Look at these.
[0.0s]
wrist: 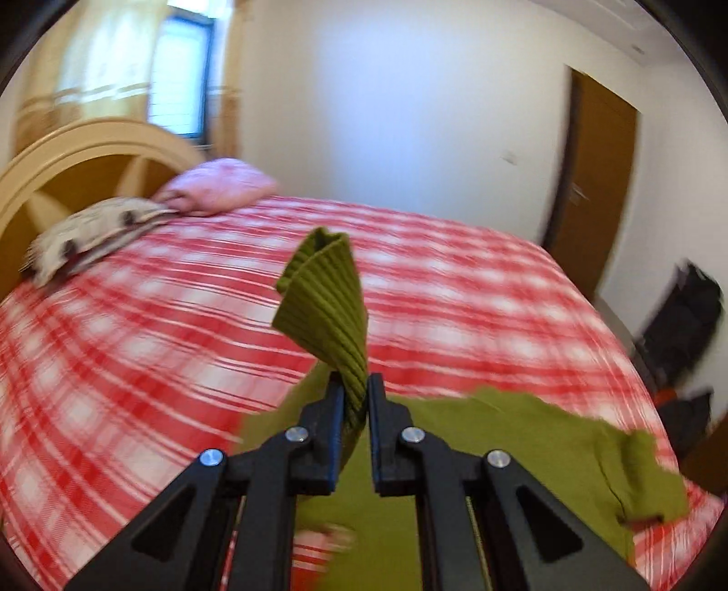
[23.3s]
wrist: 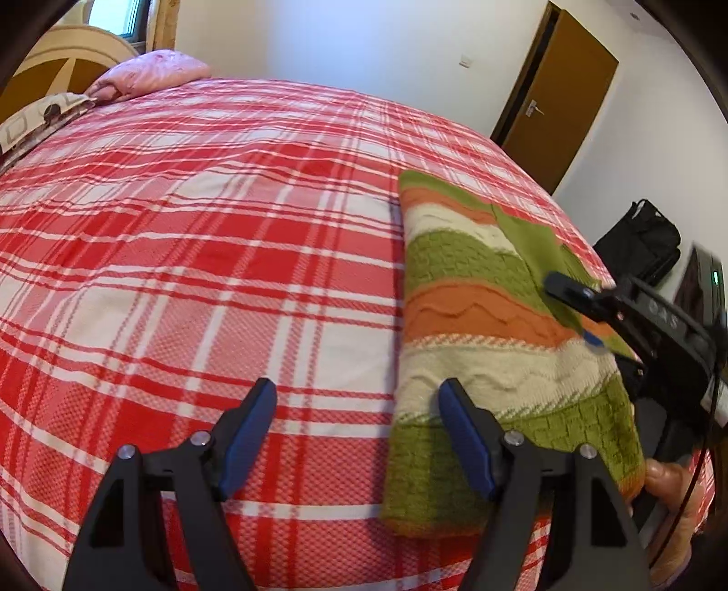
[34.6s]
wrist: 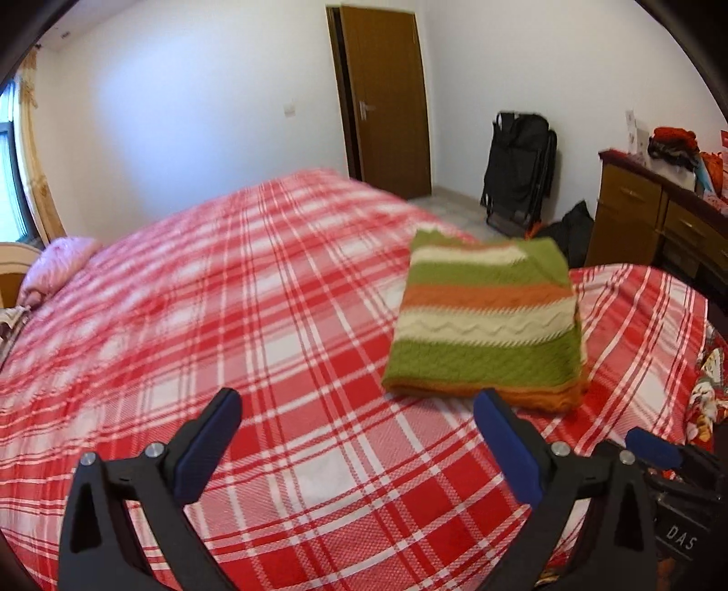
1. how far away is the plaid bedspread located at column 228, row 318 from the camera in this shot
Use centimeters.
~37.2cm.
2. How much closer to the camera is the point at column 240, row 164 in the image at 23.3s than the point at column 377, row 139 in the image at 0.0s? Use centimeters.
154.3cm.
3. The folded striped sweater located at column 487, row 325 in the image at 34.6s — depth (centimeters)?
~25.3cm.
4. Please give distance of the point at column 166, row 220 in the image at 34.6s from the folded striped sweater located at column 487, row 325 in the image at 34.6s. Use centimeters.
~141.9cm.
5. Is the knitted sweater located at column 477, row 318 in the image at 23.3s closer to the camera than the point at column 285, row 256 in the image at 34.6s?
Yep.
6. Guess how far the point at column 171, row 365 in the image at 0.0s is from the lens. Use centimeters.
~33.2cm.
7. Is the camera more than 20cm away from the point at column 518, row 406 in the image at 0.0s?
Yep.
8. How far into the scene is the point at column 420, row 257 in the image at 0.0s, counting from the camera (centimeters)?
~74.5cm.
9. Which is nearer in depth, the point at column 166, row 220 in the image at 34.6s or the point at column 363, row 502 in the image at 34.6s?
The point at column 363, row 502 in the image at 34.6s.
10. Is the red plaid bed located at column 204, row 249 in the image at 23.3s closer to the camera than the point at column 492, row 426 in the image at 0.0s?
Yep.
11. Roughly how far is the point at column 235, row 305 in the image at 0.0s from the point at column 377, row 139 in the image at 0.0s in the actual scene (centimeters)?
~186.7cm.
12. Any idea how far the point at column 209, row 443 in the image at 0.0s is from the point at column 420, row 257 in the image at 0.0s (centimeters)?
~66.8cm.
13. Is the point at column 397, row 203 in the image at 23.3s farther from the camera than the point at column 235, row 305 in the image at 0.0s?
Nope.
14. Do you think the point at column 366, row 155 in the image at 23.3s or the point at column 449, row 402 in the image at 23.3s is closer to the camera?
The point at column 449, row 402 in the image at 23.3s.
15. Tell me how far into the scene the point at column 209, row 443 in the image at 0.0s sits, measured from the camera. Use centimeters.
~25.1cm.
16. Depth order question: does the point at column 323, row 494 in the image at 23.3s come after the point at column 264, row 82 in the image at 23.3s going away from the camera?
Nope.
